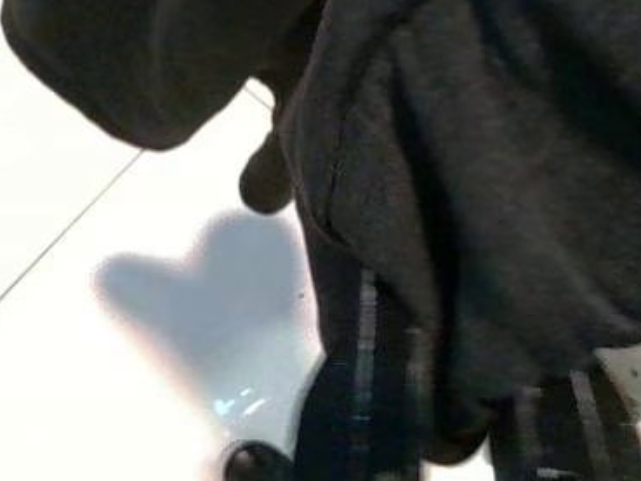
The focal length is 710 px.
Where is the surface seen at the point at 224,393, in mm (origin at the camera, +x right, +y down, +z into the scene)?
(-93, 150, 739)

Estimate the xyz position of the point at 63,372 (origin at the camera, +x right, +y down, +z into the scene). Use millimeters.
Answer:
(-240, 122, 712)

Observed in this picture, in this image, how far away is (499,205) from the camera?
0.238ft

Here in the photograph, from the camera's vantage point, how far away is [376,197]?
0.273 ft

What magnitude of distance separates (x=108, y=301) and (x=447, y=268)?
2.258 feet

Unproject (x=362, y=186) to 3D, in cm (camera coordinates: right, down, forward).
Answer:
(0.5, -0.6, 8.4)

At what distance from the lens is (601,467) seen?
0.224 ft

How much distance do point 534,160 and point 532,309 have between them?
15 millimetres

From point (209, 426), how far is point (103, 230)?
221mm

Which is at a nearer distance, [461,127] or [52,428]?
[461,127]

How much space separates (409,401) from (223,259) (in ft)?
2.28

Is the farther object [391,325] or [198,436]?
[198,436]

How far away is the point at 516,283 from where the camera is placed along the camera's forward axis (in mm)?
72

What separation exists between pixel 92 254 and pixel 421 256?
0.69 meters

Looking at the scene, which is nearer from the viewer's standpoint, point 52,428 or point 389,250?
point 389,250

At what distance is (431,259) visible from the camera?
7.9 centimetres

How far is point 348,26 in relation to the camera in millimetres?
86

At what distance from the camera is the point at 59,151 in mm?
738

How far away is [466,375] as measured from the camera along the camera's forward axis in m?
0.08

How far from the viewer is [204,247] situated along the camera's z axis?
75.6 centimetres

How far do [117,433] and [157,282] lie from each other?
0.14 meters
